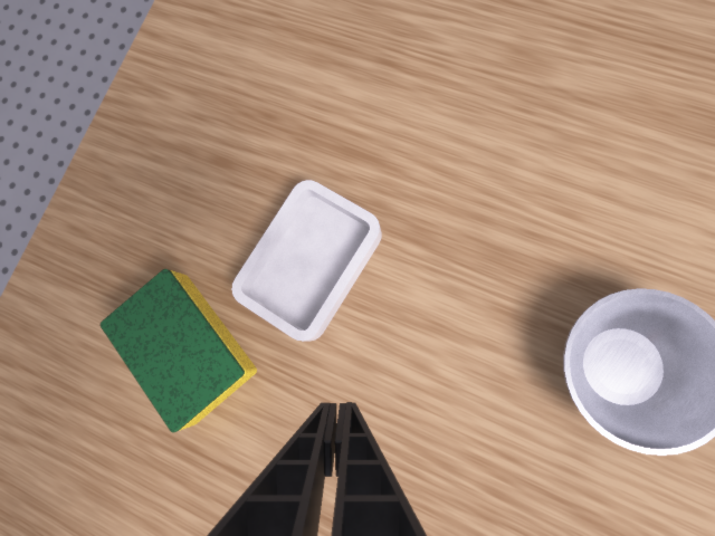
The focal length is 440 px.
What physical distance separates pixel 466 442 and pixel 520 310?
0.098m

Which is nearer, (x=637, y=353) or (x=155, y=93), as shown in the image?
(x=637, y=353)

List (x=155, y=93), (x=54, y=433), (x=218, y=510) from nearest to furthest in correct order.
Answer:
1. (x=218, y=510)
2. (x=54, y=433)
3. (x=155, y=93)

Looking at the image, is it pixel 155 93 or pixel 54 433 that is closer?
pixel 54 433

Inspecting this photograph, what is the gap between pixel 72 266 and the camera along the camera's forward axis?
14.10 inches

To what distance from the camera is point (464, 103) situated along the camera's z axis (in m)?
0.340

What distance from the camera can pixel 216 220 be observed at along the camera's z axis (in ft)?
1.145

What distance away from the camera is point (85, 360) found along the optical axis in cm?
34.3

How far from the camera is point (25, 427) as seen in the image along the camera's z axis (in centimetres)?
34.0

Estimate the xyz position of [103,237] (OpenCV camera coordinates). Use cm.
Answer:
(-20.8, -2.5, 35.9)

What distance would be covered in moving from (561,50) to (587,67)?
23mm

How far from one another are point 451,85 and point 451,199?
9.3 centimetres

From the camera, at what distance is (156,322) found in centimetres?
30.8

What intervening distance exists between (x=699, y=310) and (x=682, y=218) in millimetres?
79

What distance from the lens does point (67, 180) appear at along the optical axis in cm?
37.2

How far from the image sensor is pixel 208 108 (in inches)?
14.45

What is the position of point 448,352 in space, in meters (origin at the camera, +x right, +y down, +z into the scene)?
(0.064, 0.060, 0.310)
